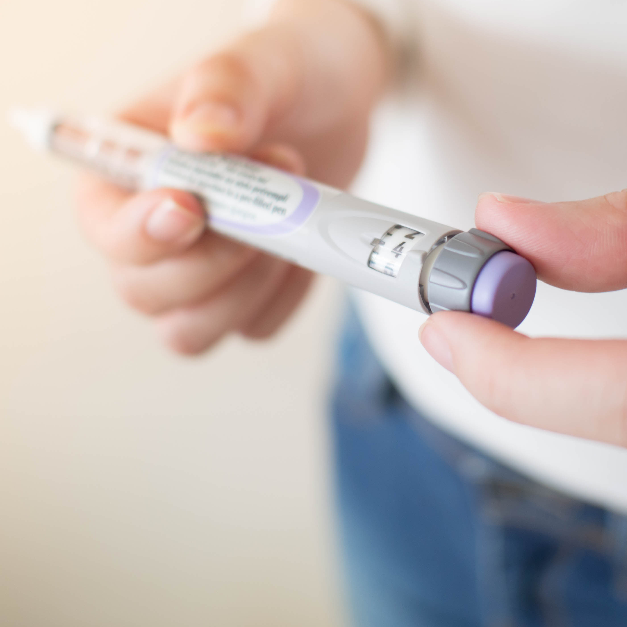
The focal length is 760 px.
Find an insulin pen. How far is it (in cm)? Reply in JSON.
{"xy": [302, 220], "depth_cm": 18.5}
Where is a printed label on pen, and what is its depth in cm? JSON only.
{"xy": [240, 191], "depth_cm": 20.1}
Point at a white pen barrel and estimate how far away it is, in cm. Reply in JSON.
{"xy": [307, 222], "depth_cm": 18.4}
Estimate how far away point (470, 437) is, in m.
0.268
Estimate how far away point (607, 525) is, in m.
0.246
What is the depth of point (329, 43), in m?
0.254
